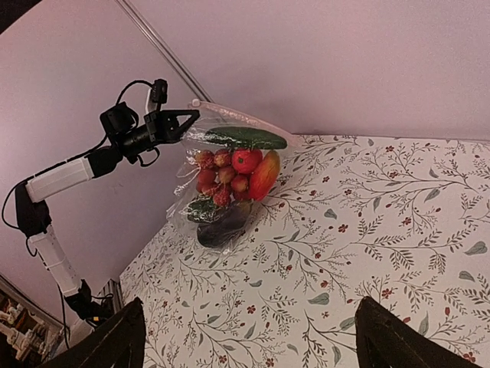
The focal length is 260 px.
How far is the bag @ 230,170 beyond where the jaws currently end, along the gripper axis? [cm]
43 centimetres
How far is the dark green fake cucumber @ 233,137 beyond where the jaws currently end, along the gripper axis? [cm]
42 centimetres
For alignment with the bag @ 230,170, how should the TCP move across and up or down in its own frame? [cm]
Left by 3 centimetres, down by 12 centimetres
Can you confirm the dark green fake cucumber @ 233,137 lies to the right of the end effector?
No
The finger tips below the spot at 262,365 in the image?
No
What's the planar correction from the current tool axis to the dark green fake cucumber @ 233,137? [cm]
Left by 2 centimetres, down by 5 centimetres
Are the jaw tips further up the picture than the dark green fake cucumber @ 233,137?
No
